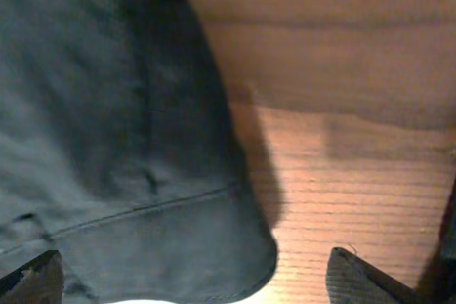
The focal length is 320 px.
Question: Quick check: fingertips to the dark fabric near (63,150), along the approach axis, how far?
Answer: Counting only the direction the gripper points, the dark fabric near (63,150) is ahead of the jaw tips by 4.5 cm.

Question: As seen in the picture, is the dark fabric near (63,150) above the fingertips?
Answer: Yep.

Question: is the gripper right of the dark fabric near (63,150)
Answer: Yep.

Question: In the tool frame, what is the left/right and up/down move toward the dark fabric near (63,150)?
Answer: Aligning the claw with the dark fabric near (63,150) in the tool frame takes 5.2 cm to the left and 2.2 cm up.

